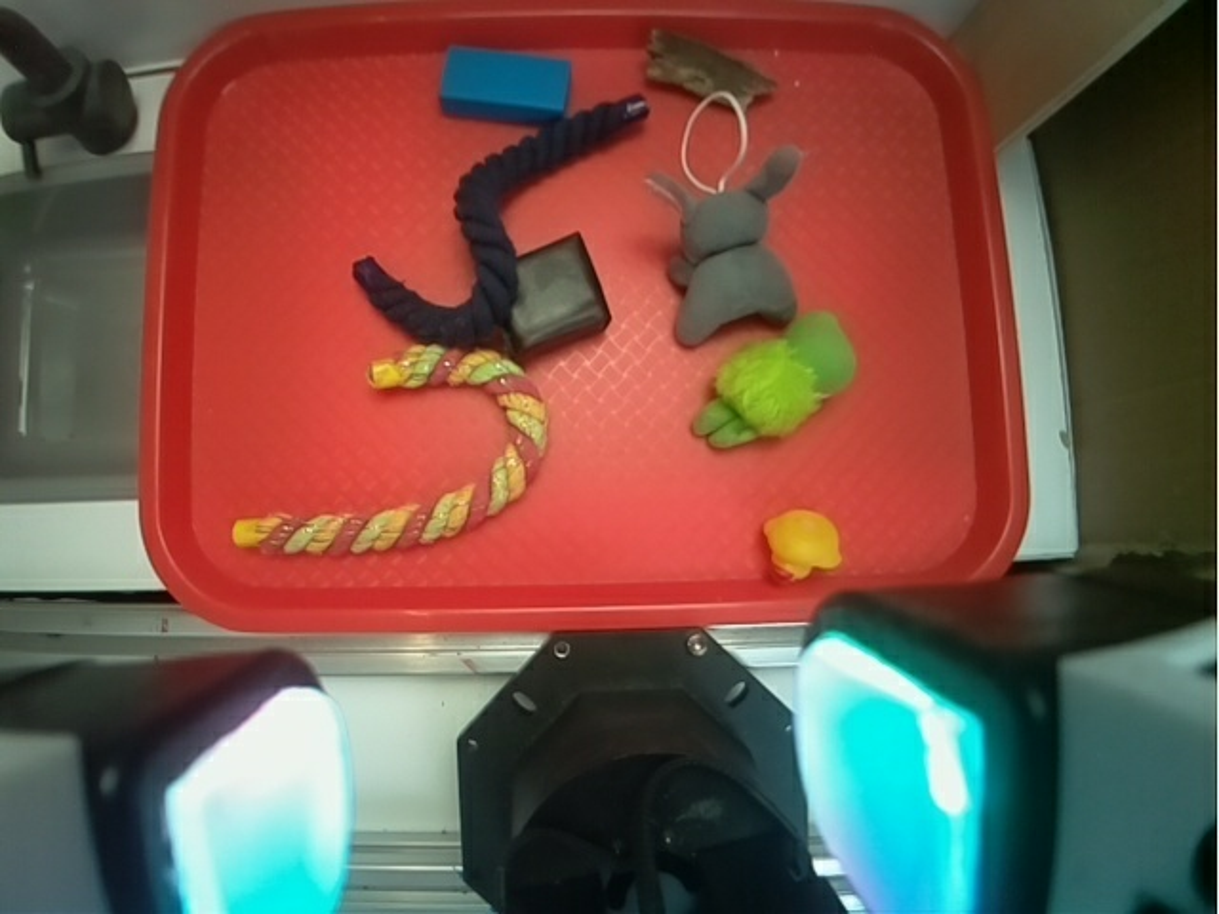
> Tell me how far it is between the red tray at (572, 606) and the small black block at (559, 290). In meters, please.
0.137 m
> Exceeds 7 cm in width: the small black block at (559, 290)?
No
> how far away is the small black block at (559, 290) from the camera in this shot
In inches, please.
10.6 in
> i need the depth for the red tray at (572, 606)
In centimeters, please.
27.3 cm
